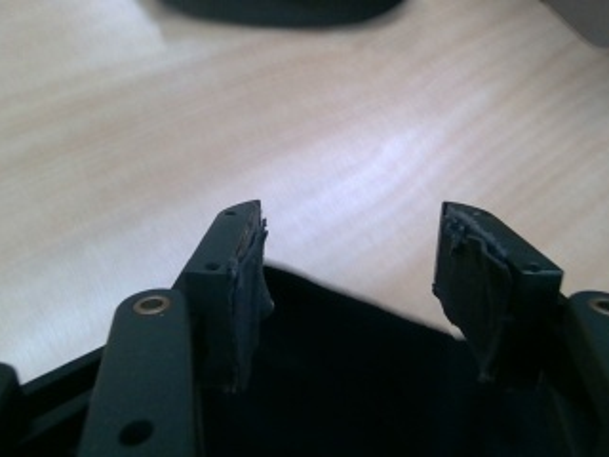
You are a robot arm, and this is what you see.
I want to know how far the spot at pixel column 493, row 237 is from the camera. (in centimeters) Return JSON. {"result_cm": 8.5}
From this vantage point, how far off is the spot at pixel column 602, row 25? (in centimeters) Return JSON. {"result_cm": 21.0}
Report the depth value at the spot at pixel column 484, row 73. (in centimeters) Return JSON. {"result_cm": 20.1}
I'd like the distance from the camera to the spot at pixel column 305, row 99. (in centimeters) Return JSON. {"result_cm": 18.0}
Can you estimate how far the spot at pixel column 484, row 73 is from the spot at pixel column 493, row 237? (in centimeters) Return JSON. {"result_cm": 14.8}
